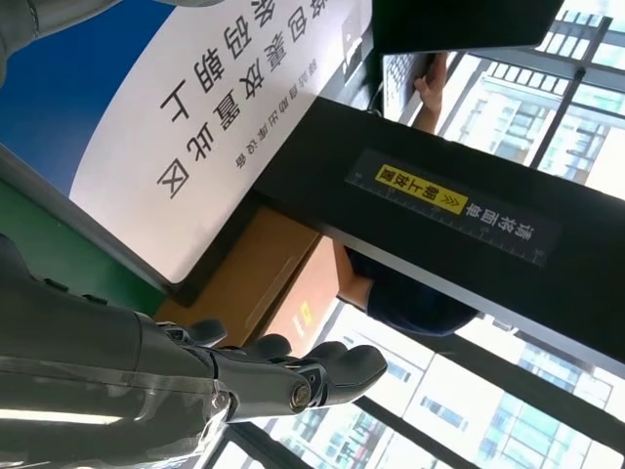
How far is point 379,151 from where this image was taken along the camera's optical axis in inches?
18.04

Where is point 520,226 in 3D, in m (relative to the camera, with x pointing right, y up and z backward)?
(0.187, 0.008, -0.413)

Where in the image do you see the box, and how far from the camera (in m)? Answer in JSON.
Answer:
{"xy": [249, 283], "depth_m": 0.460}

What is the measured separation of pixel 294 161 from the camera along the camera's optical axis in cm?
46.9

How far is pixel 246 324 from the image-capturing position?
442 mm

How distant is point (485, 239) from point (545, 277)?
0.056 meters

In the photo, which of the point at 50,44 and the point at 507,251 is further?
the point at 507,251

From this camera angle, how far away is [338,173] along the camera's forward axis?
1.501 feet

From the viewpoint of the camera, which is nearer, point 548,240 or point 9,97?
point 9,97

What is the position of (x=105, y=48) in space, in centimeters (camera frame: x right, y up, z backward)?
(-12.0, 10.9, -24.3)

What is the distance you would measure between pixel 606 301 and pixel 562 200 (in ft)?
0.312

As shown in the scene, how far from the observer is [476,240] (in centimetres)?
41.5

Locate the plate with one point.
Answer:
(182,88)

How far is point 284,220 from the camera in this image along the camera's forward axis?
48.6cm

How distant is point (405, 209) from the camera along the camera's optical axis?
1.427 ft

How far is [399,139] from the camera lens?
460 millimetres

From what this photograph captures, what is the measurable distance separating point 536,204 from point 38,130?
40.6cm

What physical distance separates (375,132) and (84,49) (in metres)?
0.304
